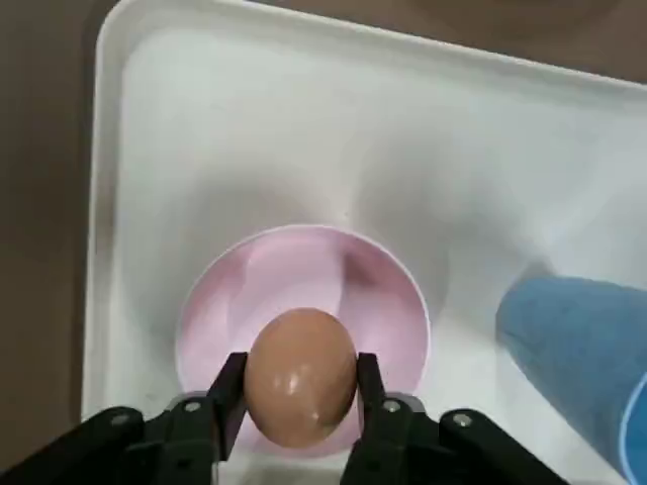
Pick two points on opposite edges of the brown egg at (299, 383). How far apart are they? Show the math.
Physical span ≈ 4.8 cm
Edges: (299, 308), (299, 449)
Apparent span = 449 − 308 = 141 px
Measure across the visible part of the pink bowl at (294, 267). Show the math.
Physical span ≈ 12.4 cm
Edges: (183, 308), (426, 309)
Apparent span = √((426 − 183)² + (309 − 308)²) = 243 px
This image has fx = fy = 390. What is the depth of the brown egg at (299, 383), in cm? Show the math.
Distance = focal length × physical span / apparent span = 390 × 4.8 / 141 = 13.3 cm
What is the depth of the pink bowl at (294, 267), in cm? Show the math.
Distance = focal length × physical span / apparent span = 390 × 12.4 / 243 = 19.9 cm
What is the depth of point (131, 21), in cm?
18.5
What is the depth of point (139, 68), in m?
0.193
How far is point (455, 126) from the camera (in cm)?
21.8
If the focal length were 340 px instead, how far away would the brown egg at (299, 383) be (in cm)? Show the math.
Distance = focal length × physical span / apparent span = 340 × 4.8 / 141 = 11.6 cm
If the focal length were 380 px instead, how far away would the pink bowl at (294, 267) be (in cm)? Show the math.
Distance = focal length × physical span / apparent span = 380 × 12.4 / 243 = 19.4 cm
